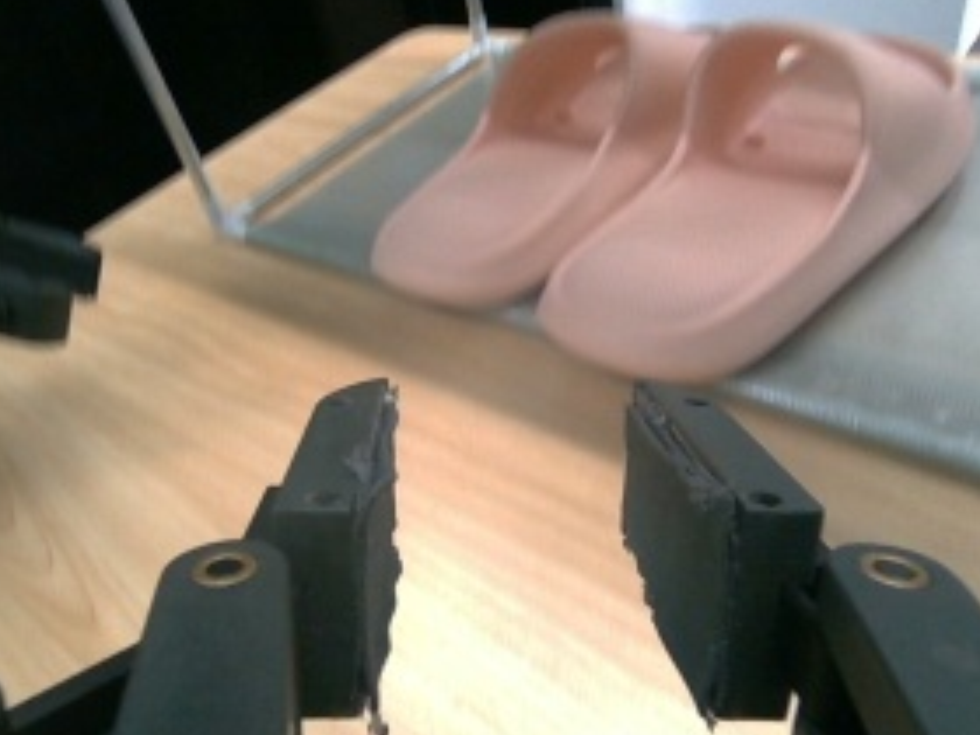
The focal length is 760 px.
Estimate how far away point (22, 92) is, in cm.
105.5
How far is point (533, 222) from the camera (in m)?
0.33
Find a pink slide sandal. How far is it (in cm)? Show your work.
Location: (568, 145)
Opposite edges: (441, 302), (651, 26)
Apparent size = √((651 − 441)² + (302 − 26)²) = 347 px
Physical size ≈ 15.8 cm
Distance from the camera = focal length × physical size / apparent size = 760 × 15.8 / 347 = 34.6 cm
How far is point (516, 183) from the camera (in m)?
0.36
